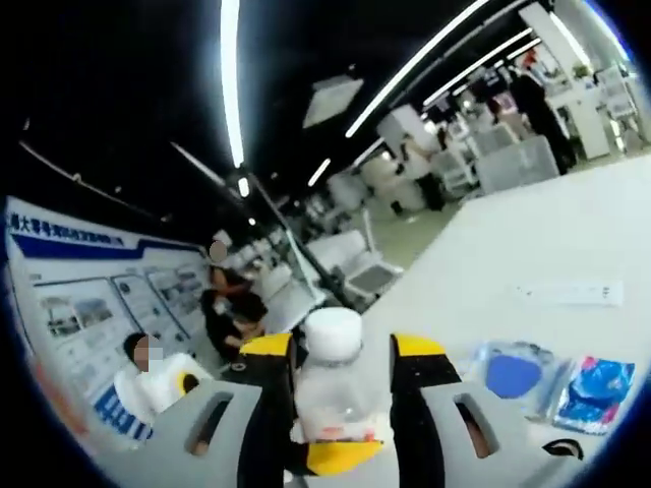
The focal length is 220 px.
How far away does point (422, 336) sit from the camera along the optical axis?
1.493ft

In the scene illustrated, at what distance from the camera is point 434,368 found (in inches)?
2.75

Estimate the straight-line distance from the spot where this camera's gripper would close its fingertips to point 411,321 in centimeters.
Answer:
48.0

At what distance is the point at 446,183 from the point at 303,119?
2420 mm

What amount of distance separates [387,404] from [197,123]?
3031 mm

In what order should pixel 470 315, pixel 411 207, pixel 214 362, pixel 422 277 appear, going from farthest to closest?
pixel 411 207 → pixel 214 362 → pixel 422 277 → pixel 470 315

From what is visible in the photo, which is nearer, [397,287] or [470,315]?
[470,315]

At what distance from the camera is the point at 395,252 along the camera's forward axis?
126.59 inches

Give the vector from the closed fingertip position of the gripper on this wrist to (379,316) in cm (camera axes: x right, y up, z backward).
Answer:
(12.5, -20.0, -52.8)

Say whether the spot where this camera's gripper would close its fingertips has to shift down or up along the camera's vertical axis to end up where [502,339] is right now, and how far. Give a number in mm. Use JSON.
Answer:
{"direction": "down", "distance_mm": 137}

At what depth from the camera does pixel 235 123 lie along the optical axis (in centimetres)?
195.2

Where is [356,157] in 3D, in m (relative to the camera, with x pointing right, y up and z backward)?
(0.432, 1.843, -4.679)

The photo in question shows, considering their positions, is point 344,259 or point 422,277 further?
point 344,259

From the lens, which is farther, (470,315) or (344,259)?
(344,259)

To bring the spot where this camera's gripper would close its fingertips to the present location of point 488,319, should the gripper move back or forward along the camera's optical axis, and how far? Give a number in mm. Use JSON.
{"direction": "forward", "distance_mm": 225}

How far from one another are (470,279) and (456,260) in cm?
13.1

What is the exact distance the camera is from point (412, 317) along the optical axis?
0.546m

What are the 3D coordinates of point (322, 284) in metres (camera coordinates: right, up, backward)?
(-0.056, -0.179, -0.815)

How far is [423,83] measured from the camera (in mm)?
3447

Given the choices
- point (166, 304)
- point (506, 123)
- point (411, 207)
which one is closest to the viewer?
point (506, 123)

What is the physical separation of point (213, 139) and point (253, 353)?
323.3 centimetres

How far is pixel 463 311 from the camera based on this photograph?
431mm

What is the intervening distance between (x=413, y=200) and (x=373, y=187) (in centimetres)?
101.0

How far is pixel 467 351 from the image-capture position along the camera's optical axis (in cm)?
32.6

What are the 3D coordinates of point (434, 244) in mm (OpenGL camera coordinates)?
(410, -29, -845)

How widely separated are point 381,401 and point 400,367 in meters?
0.397

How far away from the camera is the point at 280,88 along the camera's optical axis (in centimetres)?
232.8
